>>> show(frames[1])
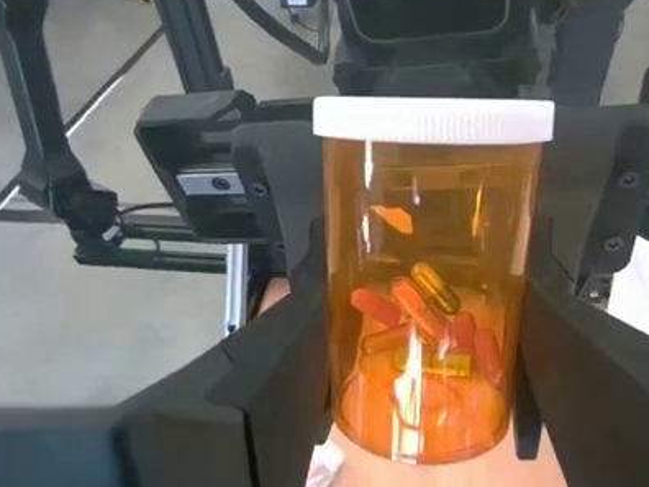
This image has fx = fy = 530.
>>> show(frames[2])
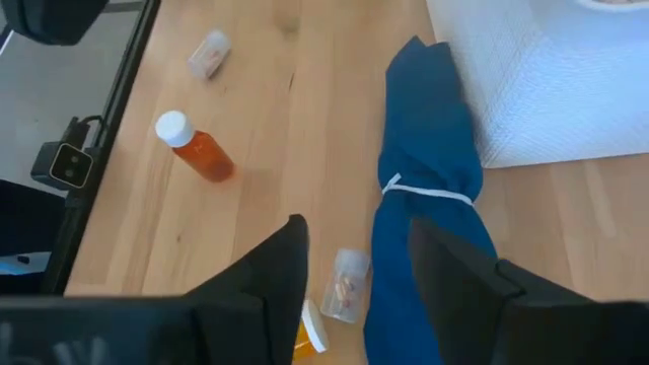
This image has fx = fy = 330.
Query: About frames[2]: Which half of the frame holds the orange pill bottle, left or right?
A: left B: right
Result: A
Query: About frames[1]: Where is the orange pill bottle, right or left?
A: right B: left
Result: A
